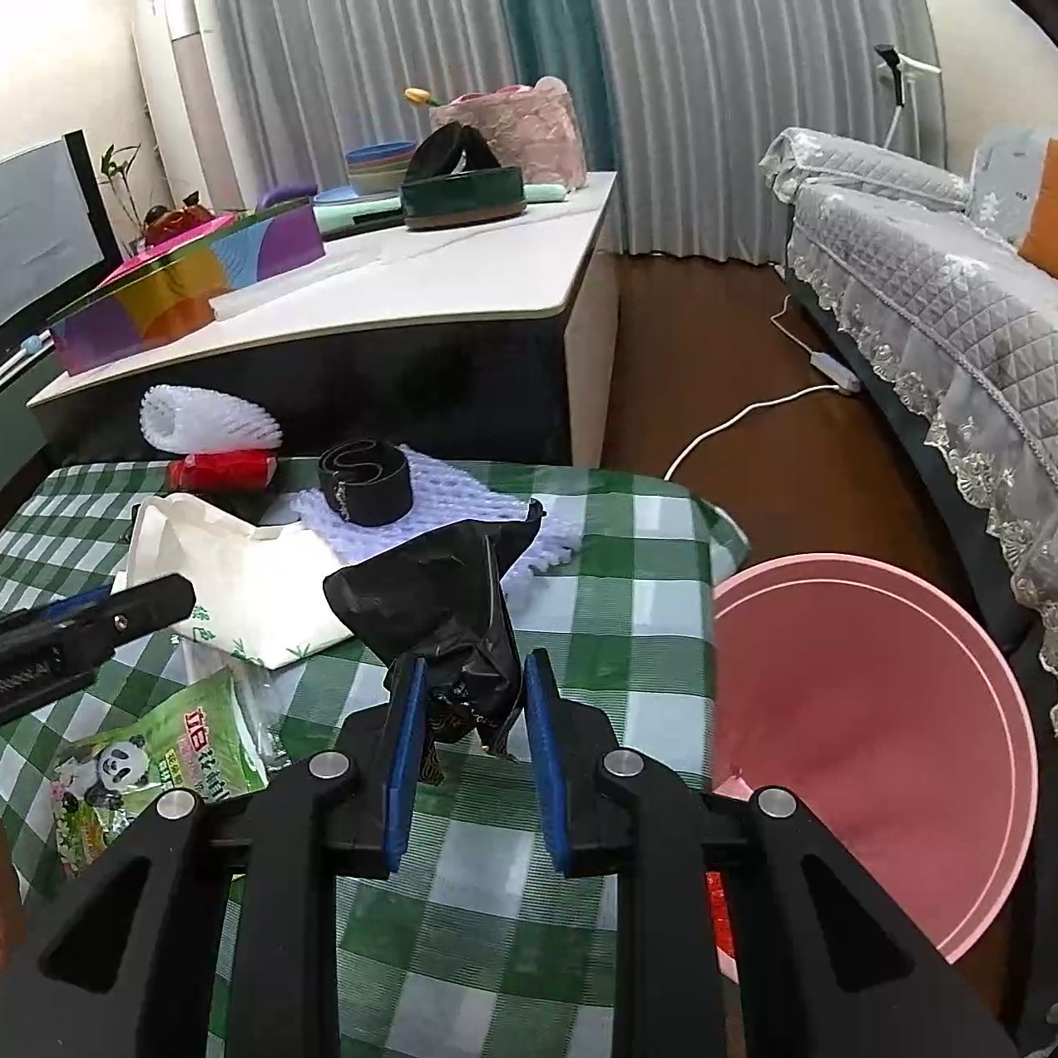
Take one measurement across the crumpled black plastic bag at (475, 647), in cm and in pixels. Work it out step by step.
Physical size ~ 5.5 cm
Opposite edges: (425, 532), (512, 729)
Apparent size = sqrt((512 - 425)**2 + (729 - 532)**2) = 215 px
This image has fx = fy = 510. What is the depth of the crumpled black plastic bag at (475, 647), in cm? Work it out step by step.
Depth = focal length * physical size / apparent size = 510 * 5.5 / 215 = 13.0 cm
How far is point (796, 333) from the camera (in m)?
1.088
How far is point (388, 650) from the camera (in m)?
0.136
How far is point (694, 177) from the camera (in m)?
1.435
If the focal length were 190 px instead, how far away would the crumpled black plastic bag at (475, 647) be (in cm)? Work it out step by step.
Depth = focal length * physical size / apparent size = 190 * 5.5 / 215 = 4.9 cm
